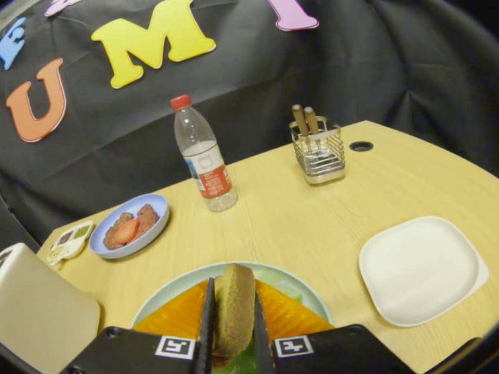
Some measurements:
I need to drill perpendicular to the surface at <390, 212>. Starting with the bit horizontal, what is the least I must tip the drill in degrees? 90°
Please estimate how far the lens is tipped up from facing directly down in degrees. 62°
